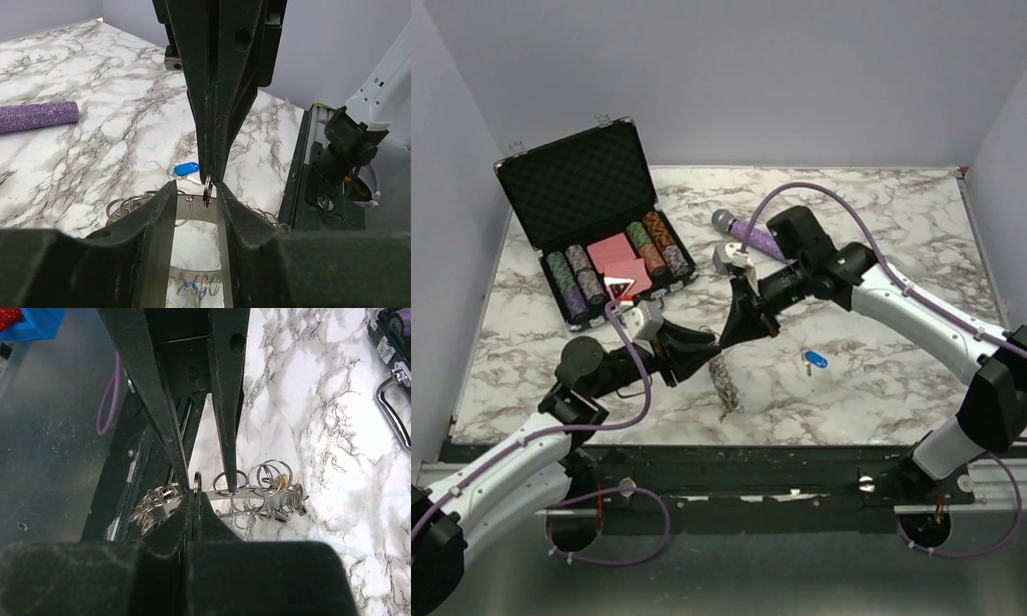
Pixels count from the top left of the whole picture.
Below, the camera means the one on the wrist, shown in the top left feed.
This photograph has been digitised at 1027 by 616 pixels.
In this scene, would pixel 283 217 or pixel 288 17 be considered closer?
pixel 283 217

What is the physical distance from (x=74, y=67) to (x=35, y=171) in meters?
0.316

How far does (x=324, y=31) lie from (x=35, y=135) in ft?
2.231

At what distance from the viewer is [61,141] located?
414 mm

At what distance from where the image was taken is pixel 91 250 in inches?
1.75

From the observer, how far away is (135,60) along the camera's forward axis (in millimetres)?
668

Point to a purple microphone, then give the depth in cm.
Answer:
[38, 116], 40.3 cm

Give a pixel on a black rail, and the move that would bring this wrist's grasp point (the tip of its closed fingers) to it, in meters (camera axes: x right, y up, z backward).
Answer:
(293,181), offset (0.173, -0.028, -0.339)

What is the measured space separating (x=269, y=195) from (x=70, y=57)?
0.557 m

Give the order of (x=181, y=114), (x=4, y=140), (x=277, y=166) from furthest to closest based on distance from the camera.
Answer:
(x=181, y=114) > (x=277, y=166) > (x=4, y=140)

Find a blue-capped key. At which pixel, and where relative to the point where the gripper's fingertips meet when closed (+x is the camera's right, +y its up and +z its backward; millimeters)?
[188, 168], offset (-27, -1, -288)

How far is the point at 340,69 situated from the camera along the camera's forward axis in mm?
665

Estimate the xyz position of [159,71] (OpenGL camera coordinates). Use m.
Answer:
(-0.125, 0.224, -0.658)

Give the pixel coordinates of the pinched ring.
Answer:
(207, 191)

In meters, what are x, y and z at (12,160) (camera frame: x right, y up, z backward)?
(-0.287, -0.005, -0.367)

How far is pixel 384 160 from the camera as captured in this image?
61.9 centimetres

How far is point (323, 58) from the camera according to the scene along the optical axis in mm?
666

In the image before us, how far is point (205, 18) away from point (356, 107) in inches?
14.85

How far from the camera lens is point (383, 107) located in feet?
1.215

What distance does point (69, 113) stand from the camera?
428mm

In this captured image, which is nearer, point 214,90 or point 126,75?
point 214,90
